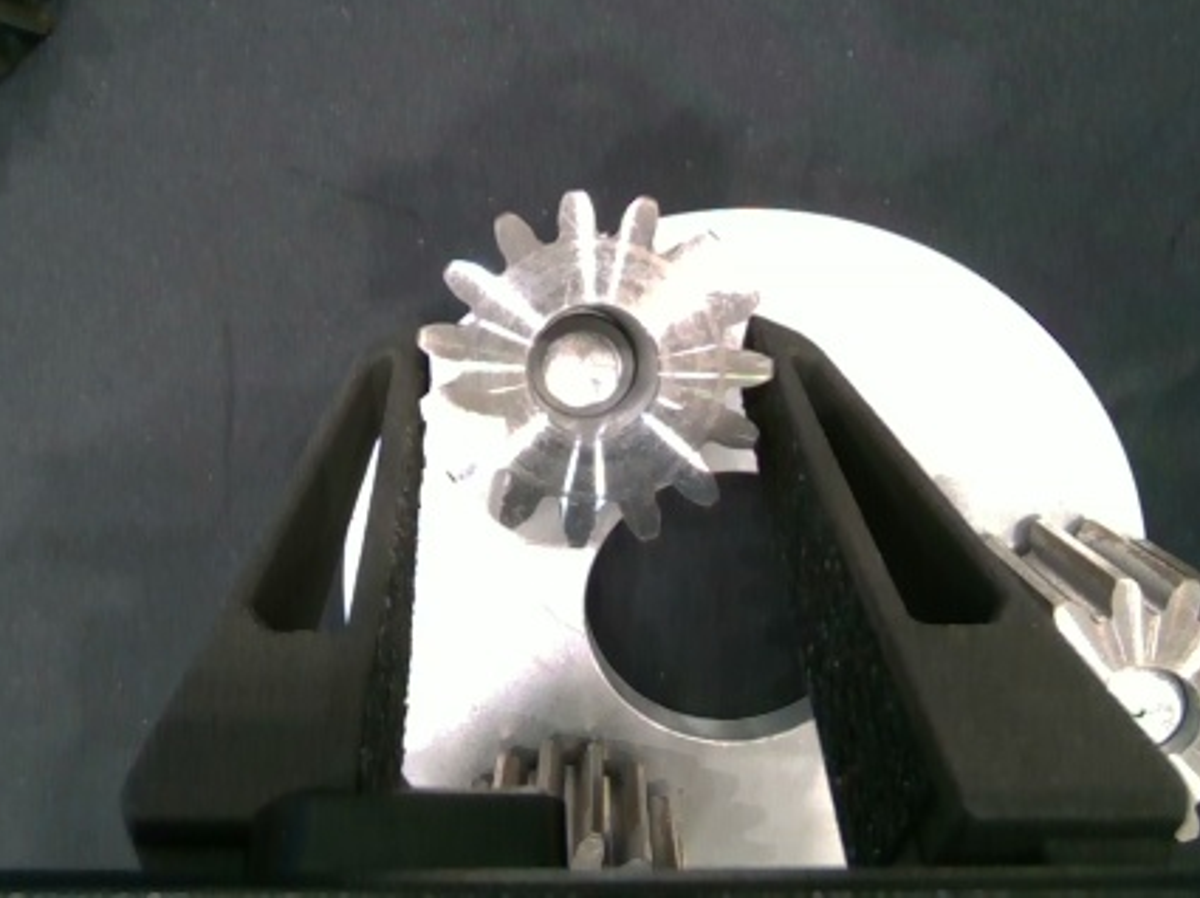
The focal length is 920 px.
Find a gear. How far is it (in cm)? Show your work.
Location: (594, 351)
Endpoints: (501, 416), (736, 293)
Size in the image = sqrt((736 - 501)**2 + (416 - 293)**2) = 265 px
True size ~ 3.1 cm
Distance from the camera = focal length * true size / size in the image = 920 * 3.1 / 265 = 10.8 cm
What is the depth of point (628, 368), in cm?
10.7
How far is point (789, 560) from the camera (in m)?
0.10
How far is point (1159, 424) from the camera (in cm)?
15.4
